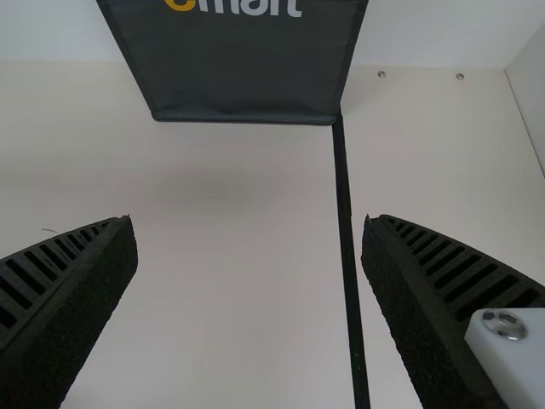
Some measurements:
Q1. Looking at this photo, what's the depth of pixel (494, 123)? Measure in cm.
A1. approx. 55.5 cm

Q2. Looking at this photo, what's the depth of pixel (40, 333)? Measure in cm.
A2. approx. 6.6 cm

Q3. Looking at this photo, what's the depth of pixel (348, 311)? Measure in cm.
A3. approx. 42.2 cm

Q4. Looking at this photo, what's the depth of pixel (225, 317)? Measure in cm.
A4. approx. 41.6 cm

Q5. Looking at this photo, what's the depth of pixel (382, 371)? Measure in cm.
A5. approx. 39.5 cm

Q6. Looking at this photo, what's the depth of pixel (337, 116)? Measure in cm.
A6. approx. 55.1 cm

